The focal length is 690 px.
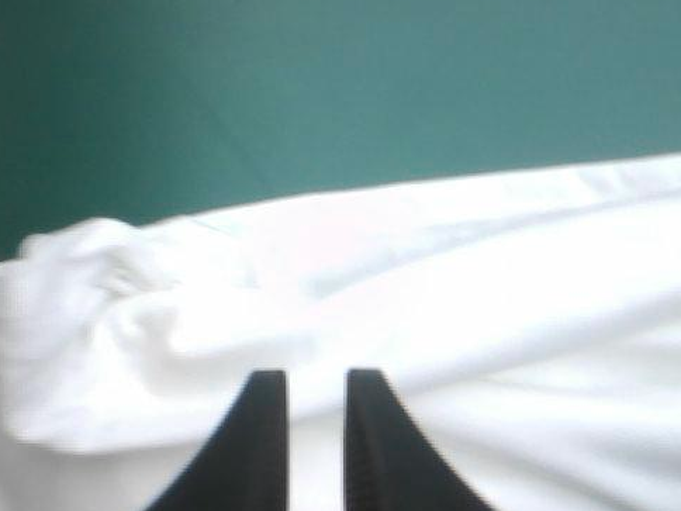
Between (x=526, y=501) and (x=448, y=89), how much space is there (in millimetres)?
170

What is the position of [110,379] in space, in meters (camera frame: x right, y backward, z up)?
(-0.079, -0.237, -0.042)

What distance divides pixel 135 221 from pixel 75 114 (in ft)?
0.156

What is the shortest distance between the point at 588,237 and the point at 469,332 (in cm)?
6.8

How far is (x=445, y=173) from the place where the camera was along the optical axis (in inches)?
11.49

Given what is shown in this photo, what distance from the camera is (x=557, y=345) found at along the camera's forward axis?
289 mm

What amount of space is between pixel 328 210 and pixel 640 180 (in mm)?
139

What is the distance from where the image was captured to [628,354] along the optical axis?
0.968 ft

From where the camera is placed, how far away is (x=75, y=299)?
0.244 meters

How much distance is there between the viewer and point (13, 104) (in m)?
0.260

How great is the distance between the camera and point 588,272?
0.296 metres

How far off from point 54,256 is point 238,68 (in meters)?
0.103

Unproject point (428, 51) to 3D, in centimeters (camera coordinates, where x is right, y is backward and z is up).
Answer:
(3.8, -29.7, 8.7)

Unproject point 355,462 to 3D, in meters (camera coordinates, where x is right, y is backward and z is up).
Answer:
(0.002, -0.101, -0.030)

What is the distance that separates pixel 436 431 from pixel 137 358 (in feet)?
0.380

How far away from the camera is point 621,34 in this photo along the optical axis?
0.317 meters

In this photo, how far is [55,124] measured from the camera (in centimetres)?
26.2

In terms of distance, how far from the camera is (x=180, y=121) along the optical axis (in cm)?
27.2
